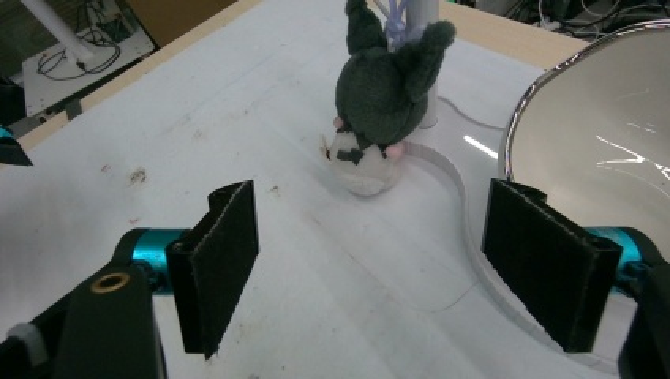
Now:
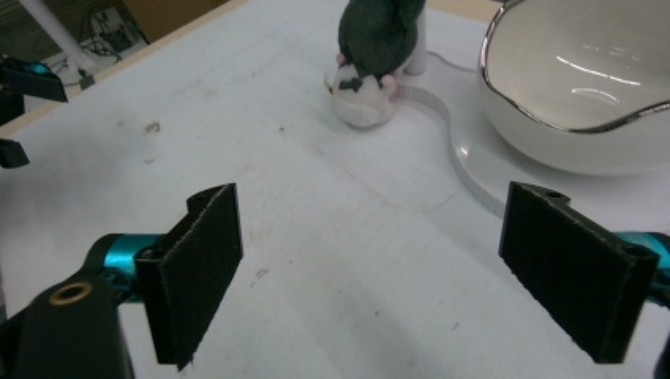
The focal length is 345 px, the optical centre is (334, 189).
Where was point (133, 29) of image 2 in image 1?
[131, 17]
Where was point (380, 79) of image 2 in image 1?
[383, 149]
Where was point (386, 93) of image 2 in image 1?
[390, 162]
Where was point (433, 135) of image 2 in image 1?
[444, 207]
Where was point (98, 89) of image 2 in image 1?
[83, 121]
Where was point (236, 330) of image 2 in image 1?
out of view
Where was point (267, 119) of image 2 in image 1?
[260, 173]
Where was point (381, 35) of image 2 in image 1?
[385, 108]
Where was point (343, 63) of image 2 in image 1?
[341, 129]
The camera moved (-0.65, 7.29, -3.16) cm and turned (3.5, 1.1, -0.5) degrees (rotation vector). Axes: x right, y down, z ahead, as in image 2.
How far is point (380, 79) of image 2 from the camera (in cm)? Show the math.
Same point in image 1: (383, 149)
Lens distortion: small
With the camera's turn undone = (383, 149) rotated by (-3.5, -1.1, 0.5) degrees = (376, 171)
Parallax in y = 171 − 79 = 92 px
Pixels from centre = 171 − 189 = -18 px
Depth = (focal length × move down − pixels from centre × move ahead) ÷ parallax = (345 × 7.29 − (-18) × (-3.16)) ÷ 92 = (2515.05 − 56.88) ÷ 92 = 2458.17 ÷ 92 = 26.7 cm
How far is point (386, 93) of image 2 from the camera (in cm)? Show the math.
Same point in image 1: (390, 162)
Lens distortion: small
With the camera's turn undone = (390, 162) rotated by (-3.5, -1.1, 0.5) degrees = (383, 184)
Parallax in y = 184 − 93 = 91 px
Pixels from centre = 184 − 189 = -5 px
Depth = (focal length × move down − pixels from centre × move ahead) ÷ parallax = (345 × 7.29 − (-5) × (-3.16)) ÷ 91 = (2515.05 − 15.8) ÷ 91 = 2499.25 ÷ 91 = 27.5 cm
